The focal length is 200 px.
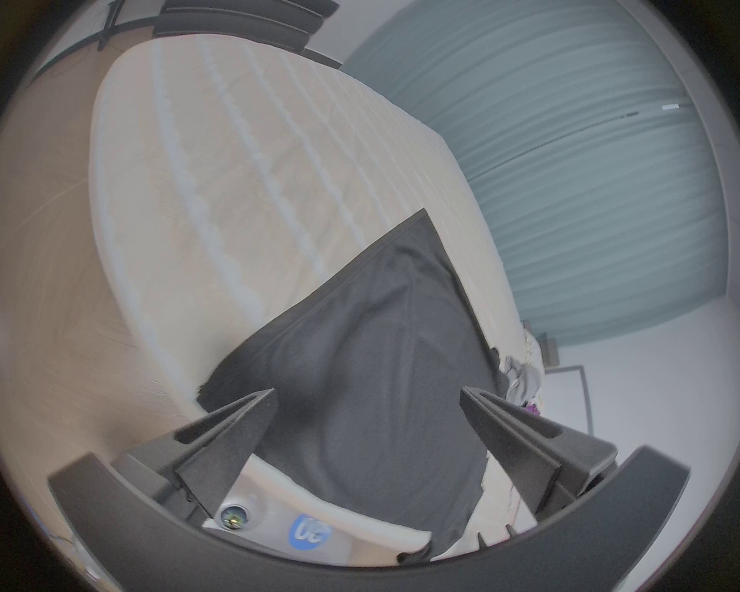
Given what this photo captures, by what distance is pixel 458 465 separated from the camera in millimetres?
279

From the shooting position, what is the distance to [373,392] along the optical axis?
194 millimetres

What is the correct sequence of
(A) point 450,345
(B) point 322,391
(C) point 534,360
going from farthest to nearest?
1. (C) point 534,360
2. (A) point 450,345
3. (B) point 322,391

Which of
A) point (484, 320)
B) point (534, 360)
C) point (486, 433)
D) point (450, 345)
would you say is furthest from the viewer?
point (534, 360)

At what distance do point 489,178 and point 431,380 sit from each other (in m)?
1.543

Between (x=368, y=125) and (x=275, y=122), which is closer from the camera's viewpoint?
(x=275, y=122)

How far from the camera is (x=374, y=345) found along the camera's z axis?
211 millimetres

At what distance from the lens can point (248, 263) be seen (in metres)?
0.145

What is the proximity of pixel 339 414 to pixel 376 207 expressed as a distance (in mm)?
269

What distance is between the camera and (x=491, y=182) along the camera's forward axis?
1.187m

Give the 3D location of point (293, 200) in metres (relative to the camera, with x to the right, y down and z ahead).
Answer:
(-0.078, -0.098, 0.185)

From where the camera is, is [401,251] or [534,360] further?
[534,360]

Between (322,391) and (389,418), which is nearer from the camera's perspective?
(322,391)

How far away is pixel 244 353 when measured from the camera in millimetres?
125

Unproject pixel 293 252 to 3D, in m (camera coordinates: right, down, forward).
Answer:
(-0.070, -0.040, 0.175)

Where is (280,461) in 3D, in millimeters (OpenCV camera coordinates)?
(-68, 126, 118)

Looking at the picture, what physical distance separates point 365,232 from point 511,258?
1.605 m

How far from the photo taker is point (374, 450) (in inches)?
6.76

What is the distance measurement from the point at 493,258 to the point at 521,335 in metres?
0.640

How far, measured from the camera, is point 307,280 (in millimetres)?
179

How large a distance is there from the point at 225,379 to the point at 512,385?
0.773 metres

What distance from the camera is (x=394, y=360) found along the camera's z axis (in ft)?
0.748

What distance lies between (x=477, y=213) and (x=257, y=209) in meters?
1.097
